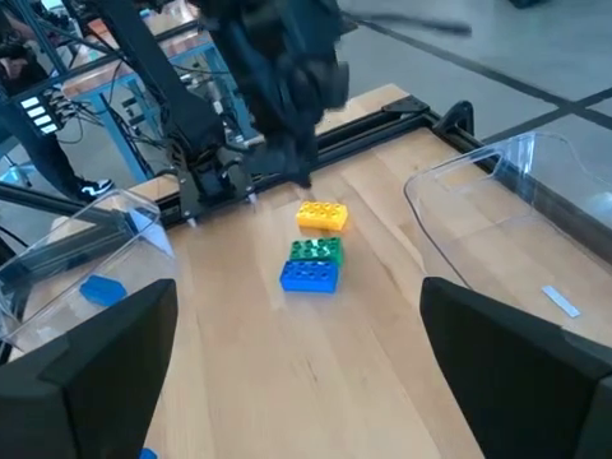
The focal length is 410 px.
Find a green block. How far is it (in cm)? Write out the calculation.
Position in the image: (315, 249)
Endpoints: (291, 251), (342, 251)
Size in the image = 342 - 291 = 51 px
Real size ≈ 6.5 cm
Depth = focal length · real size / size in the image = 410 · 6.5 / 51 = 52.3 cm
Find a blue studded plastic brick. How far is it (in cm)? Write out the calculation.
Position in the image: (307, 276)
Endpoints: (281, 277), (338, 277)
Size in the image = 338 - 281 = 57 px
Real size ≈ 6.9 cm
Depth = focal length · real size / size in the image = 410 · 6.9 / 57 = 49.6 cm
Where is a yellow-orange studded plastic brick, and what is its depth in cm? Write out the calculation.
Position in the image: (324, 216)
Endpoints: (298, 213), (346, 218)
Size in the image = √((346 - 298)² + (218 - 213)²) = 48 px
Real size ≈ 6.8 cm
Depth = focal length · real size / size in the image = 410 · 6.8 / 48 = 58.1 cm
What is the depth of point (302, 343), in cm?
44.9
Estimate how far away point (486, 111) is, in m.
2.165
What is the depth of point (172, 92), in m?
0.583
